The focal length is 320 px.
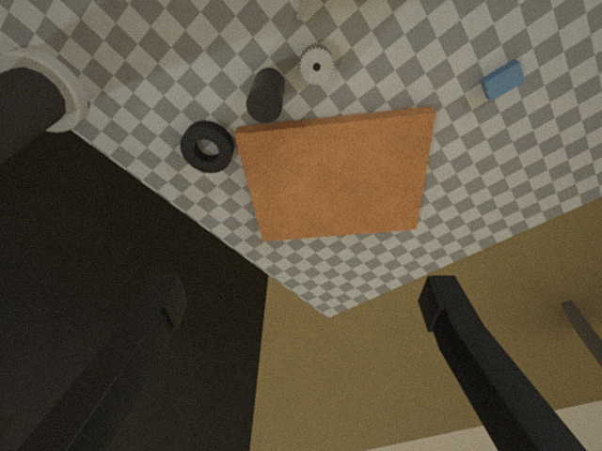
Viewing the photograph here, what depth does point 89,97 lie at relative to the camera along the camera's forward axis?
381mm

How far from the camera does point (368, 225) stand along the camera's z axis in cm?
48.4

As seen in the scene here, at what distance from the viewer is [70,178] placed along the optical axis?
612 millimetres

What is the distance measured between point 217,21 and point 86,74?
0.555 ft

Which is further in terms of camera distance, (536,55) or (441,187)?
(441,187)

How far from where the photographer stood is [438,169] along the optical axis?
44.4cm

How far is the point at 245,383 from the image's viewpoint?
699mm

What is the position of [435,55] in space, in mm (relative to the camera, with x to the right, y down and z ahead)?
(148, -188, 350)

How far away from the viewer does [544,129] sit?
40.5 cm

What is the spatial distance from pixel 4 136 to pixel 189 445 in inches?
20.93

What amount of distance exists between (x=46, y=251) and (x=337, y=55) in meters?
0.537

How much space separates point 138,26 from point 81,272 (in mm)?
414

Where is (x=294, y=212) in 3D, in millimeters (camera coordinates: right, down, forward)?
(-9, -19, 468)

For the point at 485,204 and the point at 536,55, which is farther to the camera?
the point at 485,204

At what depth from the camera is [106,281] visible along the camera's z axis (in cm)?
57.0

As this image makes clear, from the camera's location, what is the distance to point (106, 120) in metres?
0.400

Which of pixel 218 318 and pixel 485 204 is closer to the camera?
pixel 485 204

